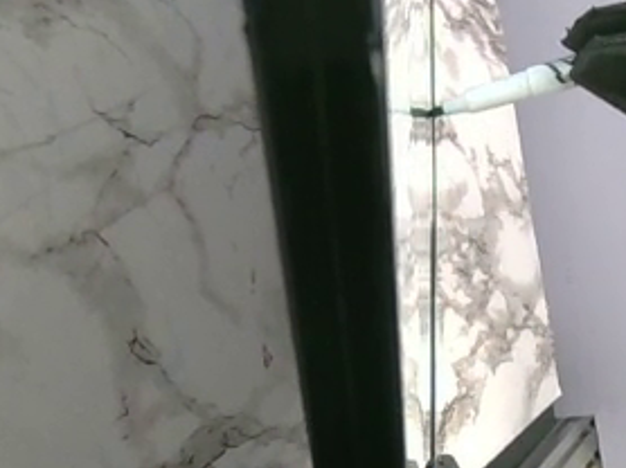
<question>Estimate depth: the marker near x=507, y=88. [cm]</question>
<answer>28.4 centimetres</answer>
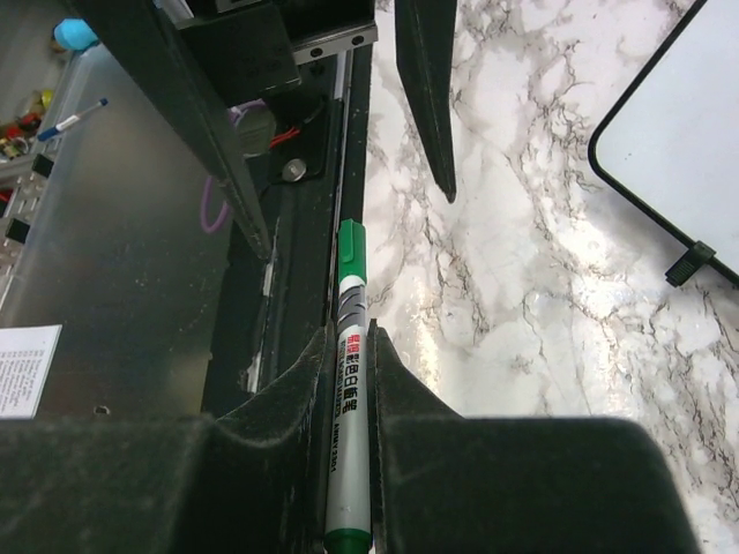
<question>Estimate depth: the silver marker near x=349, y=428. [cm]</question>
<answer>10.9 centimetres</answer>
